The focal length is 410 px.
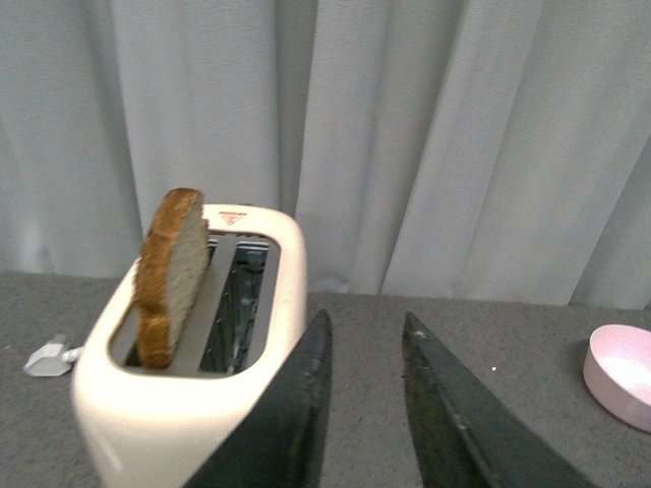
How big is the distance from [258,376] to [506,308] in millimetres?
431

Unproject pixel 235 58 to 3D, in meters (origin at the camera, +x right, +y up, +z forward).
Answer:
(-0.084, 0.180, 0.380)

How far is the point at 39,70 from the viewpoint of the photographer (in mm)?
392

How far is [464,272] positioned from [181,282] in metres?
0.399

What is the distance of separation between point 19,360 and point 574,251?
0.645 meters

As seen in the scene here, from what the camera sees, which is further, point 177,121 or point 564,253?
point 564,253

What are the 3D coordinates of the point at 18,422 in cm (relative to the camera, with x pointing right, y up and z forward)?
(-27.2, -15.3, 35.8)

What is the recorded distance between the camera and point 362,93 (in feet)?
1.314

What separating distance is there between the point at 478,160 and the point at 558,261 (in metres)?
0.197

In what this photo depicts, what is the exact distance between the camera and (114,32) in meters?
0.386

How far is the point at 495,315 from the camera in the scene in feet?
1.746

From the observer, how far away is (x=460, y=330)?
19.77 inches

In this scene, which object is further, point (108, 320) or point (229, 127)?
point (229, 127)

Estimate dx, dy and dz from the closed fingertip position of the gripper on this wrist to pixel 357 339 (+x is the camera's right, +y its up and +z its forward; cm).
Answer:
(2.8, -8.6, 37.5)

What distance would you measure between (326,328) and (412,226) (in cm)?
39.9

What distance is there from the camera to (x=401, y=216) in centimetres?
48.7

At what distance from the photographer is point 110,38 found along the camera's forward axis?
39.6cm

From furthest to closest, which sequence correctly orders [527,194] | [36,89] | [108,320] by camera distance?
[527,194] → [36,89] → [108,320]

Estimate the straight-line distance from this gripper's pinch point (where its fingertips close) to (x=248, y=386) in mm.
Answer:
133

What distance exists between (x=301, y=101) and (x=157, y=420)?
34.1cm

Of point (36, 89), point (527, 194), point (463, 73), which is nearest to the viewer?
point (463, 73)

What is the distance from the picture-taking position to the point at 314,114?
40.2cm

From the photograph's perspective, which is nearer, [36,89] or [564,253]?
[36,89]

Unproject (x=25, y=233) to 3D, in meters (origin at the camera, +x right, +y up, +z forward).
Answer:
(-0.375, 0.021, 0.505)

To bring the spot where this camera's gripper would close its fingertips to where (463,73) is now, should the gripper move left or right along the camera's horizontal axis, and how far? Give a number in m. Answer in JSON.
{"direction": "right", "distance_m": 0.118}

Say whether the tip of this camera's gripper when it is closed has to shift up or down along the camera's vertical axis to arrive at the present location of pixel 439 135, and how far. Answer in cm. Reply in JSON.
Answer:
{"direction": "up", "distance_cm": 13.3}

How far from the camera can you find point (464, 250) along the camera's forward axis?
50.0cm
